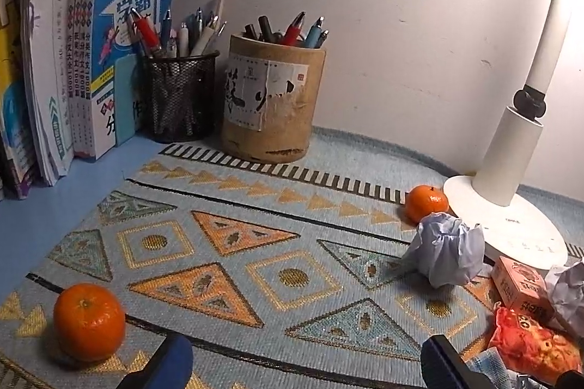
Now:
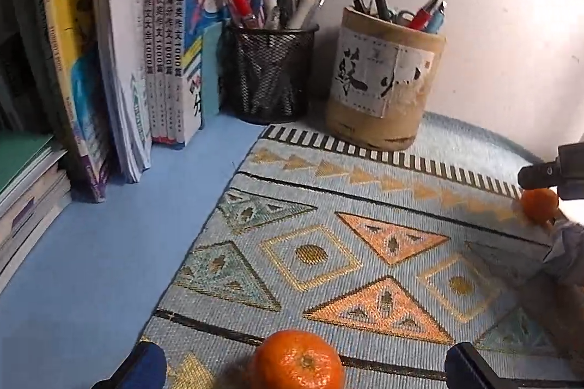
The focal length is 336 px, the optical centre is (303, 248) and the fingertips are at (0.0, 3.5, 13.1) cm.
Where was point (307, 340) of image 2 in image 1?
[96, 291]
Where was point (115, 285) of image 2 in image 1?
[11, 256]
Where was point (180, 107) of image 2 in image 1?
[90, 125]
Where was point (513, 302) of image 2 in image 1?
[357, 298]
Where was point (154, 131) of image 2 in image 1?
[76, 146]
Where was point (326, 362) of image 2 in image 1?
[105, 309]
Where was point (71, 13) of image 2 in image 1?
[7, 48]
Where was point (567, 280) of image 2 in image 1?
[440, 278]
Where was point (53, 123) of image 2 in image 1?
out of view
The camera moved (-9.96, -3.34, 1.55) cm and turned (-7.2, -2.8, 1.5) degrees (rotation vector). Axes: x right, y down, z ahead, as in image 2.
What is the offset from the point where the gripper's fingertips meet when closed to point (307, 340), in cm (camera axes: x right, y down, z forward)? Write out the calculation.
In image 1: (96, 291)
Lens distortion: too large to triangulate
Depth by eye ≈ 13.6 cm
Right of the camera = (x − centre x) × depth / focal length = (307 − 303) × 13.6 / 336 = 0.2 cm
Down from the camera = (y − centre y) × depth / focal length = (340 − 248) × 13.6 / 336 = 3.7 cm
From the fingertips = (right, down, depth) − fingertips = (0.2, 3.7, 13.6) − (0.0, 3.5, 13.1) = (0.2, 0.2, 0.5) cm
Would closing now pinch that exact spot? yes
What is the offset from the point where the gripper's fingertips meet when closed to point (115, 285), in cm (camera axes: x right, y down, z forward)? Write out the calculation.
In image 1: (11, 256)
Lens distortion: too large to triangulate
Depth by eye ≈ 17.6 cm
Right of the camera ≈ -11.1 cm
Down from the camera ≈ 2.2 cm
From the fingertips = (right, down, depth) − fingertips = (-11.1, 2.2, 17.6) − (0.0, 3.5, 13.1) = (-11.1, -1.3, 4.5) cm
Would closing now pinch that exact spot? no
